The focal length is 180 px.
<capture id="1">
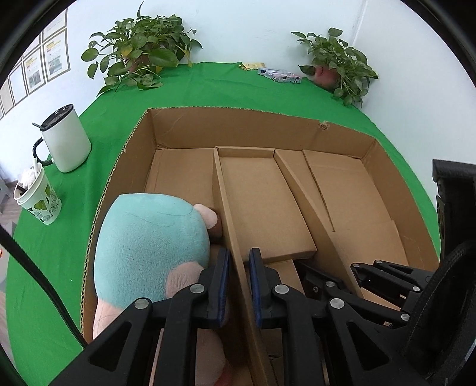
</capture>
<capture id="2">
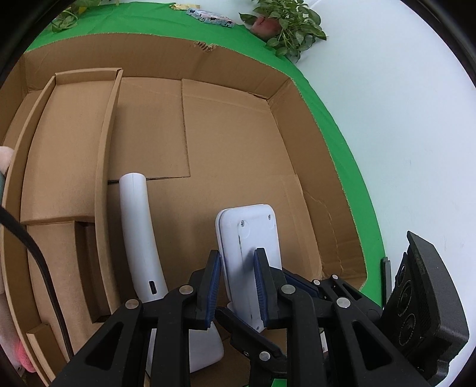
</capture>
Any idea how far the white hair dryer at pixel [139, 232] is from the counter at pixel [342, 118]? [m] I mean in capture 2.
0.733 m

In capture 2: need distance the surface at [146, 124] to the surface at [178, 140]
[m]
0.044 m

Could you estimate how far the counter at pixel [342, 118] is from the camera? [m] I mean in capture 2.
0.558 m

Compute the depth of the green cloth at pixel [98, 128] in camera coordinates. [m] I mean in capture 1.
0.319 m

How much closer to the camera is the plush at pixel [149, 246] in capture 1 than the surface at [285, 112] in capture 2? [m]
0.181 m

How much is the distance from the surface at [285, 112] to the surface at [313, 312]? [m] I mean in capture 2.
0.301 m

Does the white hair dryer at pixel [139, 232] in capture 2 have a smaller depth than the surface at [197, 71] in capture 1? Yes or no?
Yes

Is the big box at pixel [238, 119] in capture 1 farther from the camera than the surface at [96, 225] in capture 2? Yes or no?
Yes

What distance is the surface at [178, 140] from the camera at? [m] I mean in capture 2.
0.190 m

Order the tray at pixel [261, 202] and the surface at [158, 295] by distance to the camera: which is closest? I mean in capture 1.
The surface at [158, 295]

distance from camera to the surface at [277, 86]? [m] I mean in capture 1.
0.589 m

